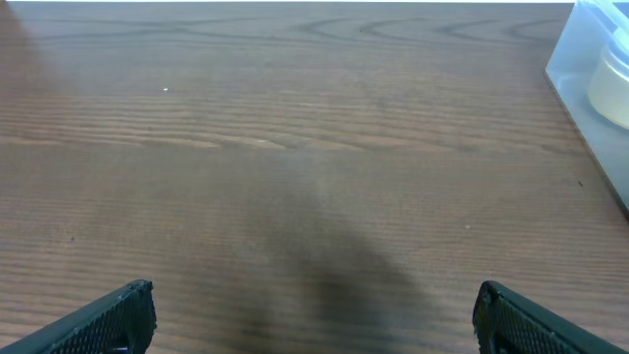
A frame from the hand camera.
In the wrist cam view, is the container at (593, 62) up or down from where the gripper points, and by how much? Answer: That's 1.3 inches up, gripper frame.
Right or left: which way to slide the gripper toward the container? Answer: Right, judging by the image.
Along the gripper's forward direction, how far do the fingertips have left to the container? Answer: 10.8 inches or so.
